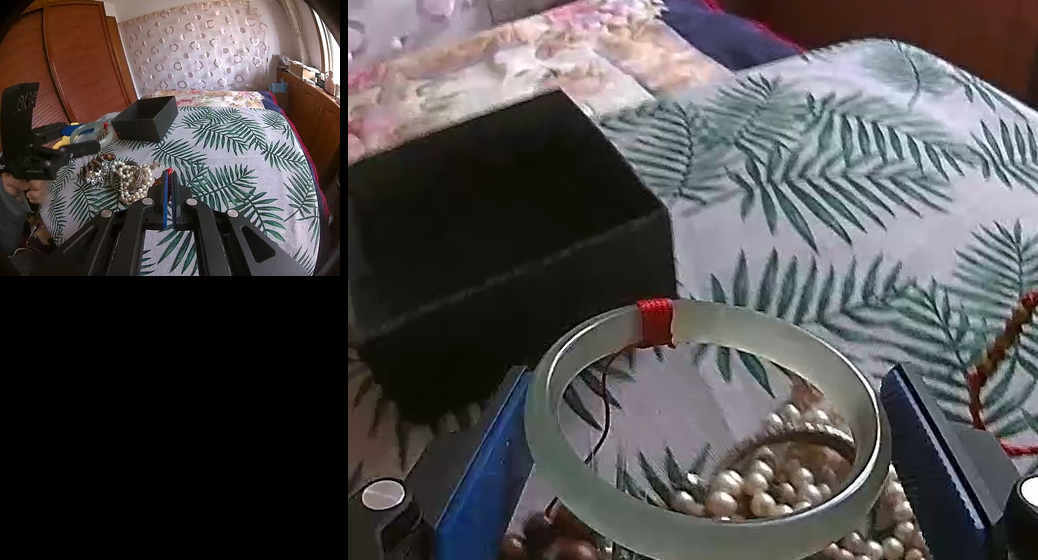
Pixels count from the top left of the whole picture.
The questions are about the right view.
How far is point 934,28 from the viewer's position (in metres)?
1.33

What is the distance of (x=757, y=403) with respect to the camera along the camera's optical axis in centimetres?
22.7

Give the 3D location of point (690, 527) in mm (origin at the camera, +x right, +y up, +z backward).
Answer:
(-1, -38, -86)

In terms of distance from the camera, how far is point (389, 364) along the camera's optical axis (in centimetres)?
19.3

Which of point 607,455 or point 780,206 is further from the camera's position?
point 780,206

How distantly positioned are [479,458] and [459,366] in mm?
134

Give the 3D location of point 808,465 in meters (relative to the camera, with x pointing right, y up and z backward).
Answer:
(0.038, -0.063, -0.191)

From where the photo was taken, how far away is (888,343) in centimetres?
24.4

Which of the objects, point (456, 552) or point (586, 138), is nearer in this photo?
point (456, 552)

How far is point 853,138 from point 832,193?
0.193 ft

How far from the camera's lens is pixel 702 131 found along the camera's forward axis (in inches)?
14.30

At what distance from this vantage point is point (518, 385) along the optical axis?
0.11 m

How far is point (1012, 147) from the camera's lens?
0.34 metres

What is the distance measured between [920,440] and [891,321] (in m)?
0.16

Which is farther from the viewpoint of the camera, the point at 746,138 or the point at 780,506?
the point at 746,138

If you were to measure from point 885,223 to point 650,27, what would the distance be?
3.529 feet

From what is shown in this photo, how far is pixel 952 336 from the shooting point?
0.24 m
